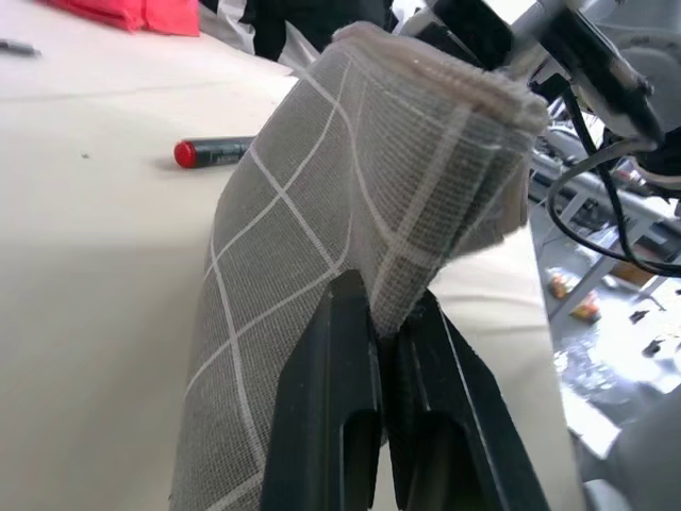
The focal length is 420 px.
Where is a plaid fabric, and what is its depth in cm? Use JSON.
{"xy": [379, 172], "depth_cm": 7.3}
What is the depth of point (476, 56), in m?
0.174
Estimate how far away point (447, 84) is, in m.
0.066
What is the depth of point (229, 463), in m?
0.087
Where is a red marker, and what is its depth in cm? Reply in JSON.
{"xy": [195, 153], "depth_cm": 28.0}
